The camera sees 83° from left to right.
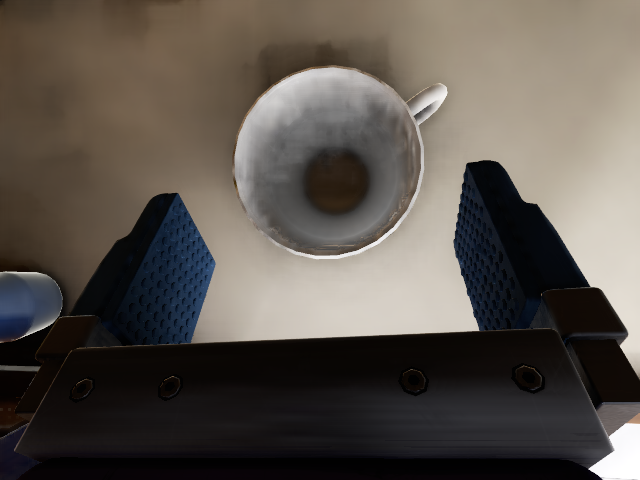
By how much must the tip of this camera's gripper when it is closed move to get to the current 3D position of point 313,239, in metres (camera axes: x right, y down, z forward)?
(-0.004, 0.007, 0.055)

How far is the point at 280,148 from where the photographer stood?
0.199m

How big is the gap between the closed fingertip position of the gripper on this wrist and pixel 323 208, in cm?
8.5

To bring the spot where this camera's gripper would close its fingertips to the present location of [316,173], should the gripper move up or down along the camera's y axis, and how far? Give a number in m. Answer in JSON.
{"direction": "up", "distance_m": 0.033}

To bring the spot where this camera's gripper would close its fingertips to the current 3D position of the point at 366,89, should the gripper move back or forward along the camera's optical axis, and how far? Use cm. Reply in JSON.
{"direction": "forward", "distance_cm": 3.3}

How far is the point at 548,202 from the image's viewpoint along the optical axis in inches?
8.01

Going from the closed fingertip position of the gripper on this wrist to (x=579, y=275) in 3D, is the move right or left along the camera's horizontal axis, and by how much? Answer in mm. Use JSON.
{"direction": "right", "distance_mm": 54}

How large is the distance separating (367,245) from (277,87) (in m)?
0.082

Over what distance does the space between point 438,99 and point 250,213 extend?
101 mm

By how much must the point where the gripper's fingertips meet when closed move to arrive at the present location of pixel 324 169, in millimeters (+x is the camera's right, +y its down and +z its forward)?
(2, -35, 84)

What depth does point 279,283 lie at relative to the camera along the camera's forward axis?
22.4 centimetres

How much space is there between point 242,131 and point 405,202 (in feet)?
0.263

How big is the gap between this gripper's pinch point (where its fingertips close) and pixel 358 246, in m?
0.033

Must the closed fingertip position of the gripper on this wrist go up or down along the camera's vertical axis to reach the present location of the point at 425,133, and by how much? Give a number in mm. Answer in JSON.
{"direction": "up", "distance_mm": 55}

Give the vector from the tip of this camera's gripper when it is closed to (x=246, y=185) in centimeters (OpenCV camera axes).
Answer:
(-3.6, -1.8, 3.9)

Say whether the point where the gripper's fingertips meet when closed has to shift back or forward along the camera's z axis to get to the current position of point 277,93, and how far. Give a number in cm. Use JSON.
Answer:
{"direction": "forward", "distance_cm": 3.4}

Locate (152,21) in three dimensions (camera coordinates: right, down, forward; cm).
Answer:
(-10.9, -14.2, 23.4)

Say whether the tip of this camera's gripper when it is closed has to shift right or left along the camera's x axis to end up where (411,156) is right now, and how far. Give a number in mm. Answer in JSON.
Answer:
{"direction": "right", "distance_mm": 40}

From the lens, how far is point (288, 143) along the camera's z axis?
200mm

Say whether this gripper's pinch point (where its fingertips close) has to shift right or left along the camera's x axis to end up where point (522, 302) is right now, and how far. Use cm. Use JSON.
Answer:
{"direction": "right", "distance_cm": 4.3}
